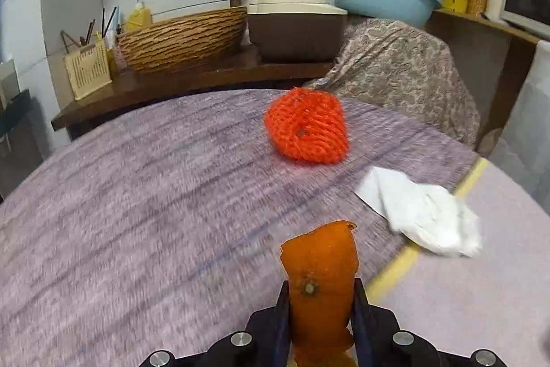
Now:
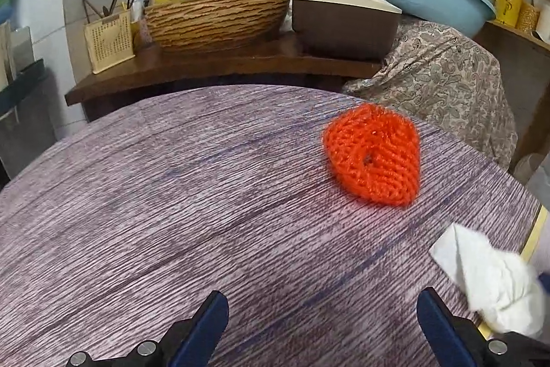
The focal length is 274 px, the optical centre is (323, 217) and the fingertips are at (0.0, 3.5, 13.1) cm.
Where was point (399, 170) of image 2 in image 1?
[326, 133]
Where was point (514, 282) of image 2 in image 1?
[438, 207]
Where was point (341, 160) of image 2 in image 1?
[278, 133]
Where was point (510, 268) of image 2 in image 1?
[433, 197]
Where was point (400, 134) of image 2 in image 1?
[325, 106]
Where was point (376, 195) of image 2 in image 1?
[306, 154]
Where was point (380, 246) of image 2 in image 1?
[312, 192]
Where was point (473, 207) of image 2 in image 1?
[404, 161]
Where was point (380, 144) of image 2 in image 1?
[309, 116]
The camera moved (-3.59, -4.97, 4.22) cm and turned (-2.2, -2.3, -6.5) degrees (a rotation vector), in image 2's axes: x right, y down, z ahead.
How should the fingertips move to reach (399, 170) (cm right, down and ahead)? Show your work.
In image 1: (326, 133)
Lens distortion: small
Corrected for the turn = (326, 133) rotated by (2.2, 2.3, 6.5) degrees = (347, 123)
Parallax in x = 347 − 399 = -52 px
Pixels from centre = 347 − 323 = 24 px
Depth = (focal length × move right − pixels from centre × move ahead) / parallax = (274 × (-3.59) − 24 × 4.22) / (-52) = (-983.66 − 101.28) / (-52) = -1084.94 / (-52) = 20.9 cm
Right of the camera ≈ 6.0 cm
Down from the camera ≈ -3.8 cm
From the fingertips = (right, down, depth) − fingertips = (6.0, -3.8, 20.9) − (0.0, 3.5, 13.1) = (6.0, -7.3, 7.8) cm
Between the fingers? no
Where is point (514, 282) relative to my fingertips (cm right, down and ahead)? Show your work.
In image 1: (438, 207)
Lens distortion: too large to triangulate
Estimated depth ≈ 14.8 cm
Right of the camera ≈ 12.9 cm
Down from the camera ≈ 4.3 cm
From the fingertips = (right, down, depth) − fingertips = (12.9, 4.3, 14.8) − (0.0, 3.5, 13.1) = (12.9, 0.8, 1.7) cm
Between the fingers? no
